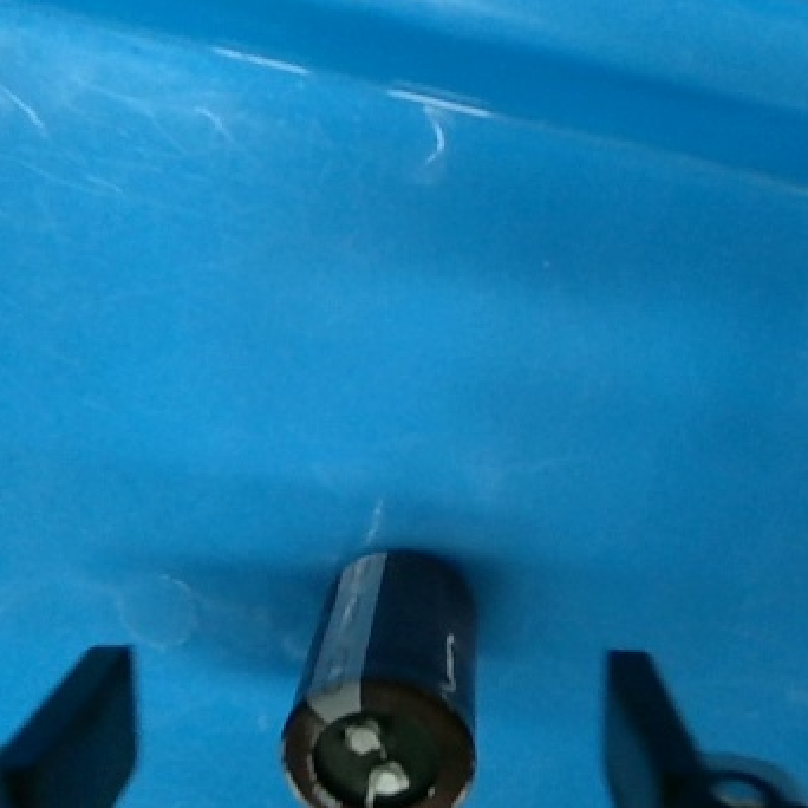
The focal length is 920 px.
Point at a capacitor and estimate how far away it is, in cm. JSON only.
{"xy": [379, 735], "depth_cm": 13.9}
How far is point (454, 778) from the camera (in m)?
0.141
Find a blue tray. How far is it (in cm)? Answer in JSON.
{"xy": [168, 227], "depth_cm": 16.0}
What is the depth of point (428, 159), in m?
0.154
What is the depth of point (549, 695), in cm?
18.3
